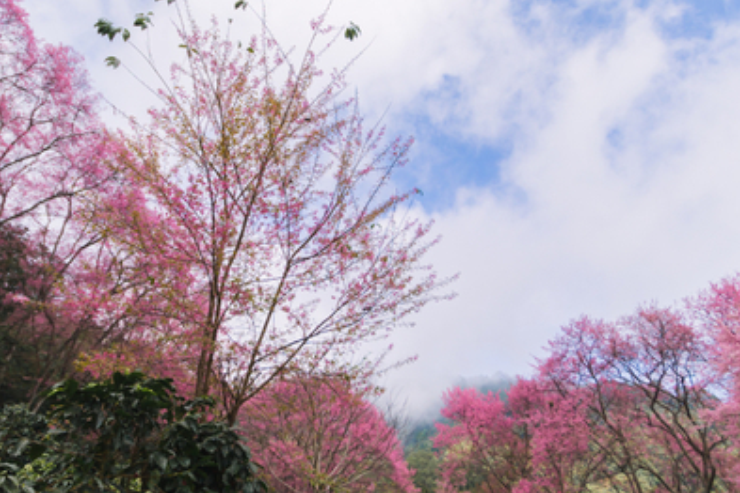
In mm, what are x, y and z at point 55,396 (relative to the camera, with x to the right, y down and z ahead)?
(-2284, 1053, 3116)

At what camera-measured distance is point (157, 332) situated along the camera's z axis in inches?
229

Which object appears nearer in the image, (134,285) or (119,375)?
(119,375)

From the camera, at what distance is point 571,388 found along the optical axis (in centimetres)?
1339

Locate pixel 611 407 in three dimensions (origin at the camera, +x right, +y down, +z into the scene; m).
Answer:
(6.81, 4.46, 12.63)

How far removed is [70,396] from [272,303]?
7.42ft

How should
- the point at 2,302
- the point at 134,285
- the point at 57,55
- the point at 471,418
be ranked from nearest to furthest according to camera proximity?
the point at 134,285 → the point at 57,55 → the point at 2,302 → the point at 471,418

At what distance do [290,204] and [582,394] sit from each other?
1135cm

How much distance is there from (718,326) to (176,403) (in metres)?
8.20

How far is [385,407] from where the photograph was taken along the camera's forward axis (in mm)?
16969

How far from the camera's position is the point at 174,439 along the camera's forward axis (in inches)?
130

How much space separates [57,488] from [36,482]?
13 centimetres

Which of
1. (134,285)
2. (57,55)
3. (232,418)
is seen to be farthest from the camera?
(57,55)

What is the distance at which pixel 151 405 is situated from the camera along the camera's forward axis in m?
3.28

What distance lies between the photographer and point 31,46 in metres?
11.2

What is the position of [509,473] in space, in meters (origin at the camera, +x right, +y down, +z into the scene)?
(4.96, 8.03, 16.14)

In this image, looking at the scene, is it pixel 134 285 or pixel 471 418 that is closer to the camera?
pixel 134 285

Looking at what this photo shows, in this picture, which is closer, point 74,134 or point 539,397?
point 74,134

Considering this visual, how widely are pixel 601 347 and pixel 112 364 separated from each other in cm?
1192

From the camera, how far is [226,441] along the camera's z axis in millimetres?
3553

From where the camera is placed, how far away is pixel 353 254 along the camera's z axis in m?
5.39

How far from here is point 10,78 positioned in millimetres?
11215

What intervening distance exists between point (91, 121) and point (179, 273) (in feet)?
34.8
